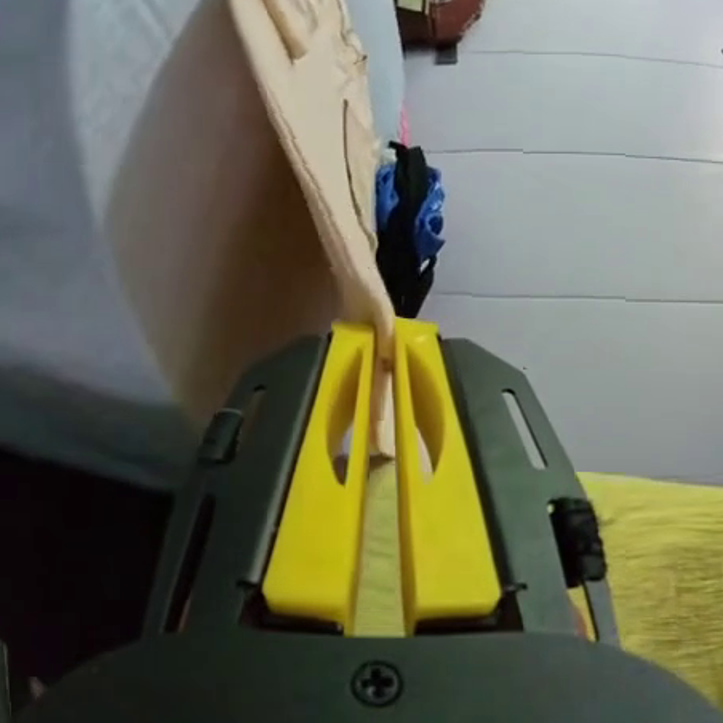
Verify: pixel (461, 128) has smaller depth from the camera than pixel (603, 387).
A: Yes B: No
B: No

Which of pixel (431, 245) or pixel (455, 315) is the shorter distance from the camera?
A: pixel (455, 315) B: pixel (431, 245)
B: pixel (431, 245)

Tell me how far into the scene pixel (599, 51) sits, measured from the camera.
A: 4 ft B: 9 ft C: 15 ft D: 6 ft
D: 6 ft

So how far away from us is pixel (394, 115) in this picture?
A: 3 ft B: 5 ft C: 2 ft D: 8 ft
B: 5 ft

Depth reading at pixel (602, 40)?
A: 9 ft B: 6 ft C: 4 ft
B: 6 ft

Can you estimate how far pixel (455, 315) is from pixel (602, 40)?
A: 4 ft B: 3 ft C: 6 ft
C: 6 ft

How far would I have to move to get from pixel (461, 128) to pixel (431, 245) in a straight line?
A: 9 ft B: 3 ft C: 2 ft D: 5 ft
B: 3 ft

